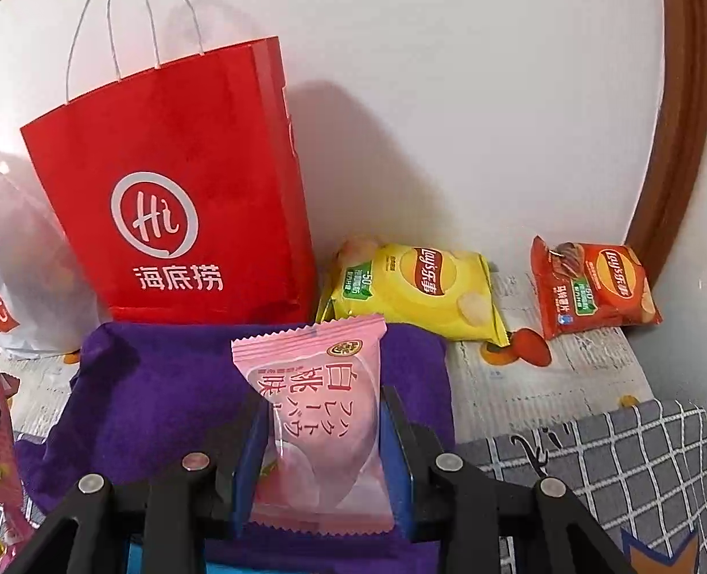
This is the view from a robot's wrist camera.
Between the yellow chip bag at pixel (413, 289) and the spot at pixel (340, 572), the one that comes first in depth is the spot at pixel (340, 572).
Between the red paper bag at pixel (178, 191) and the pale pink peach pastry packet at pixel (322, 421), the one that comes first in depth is the pale pink peach pastry packet.
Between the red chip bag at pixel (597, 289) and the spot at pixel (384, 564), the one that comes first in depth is the spot at pixel (384, 564).
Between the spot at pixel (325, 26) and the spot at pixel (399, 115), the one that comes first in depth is the spot at pixel (325, 26).
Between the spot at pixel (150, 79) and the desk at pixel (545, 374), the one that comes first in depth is the spot at pixel (150, 79).
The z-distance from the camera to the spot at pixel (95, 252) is 0.272 m.
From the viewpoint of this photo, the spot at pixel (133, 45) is 0.246 m away.
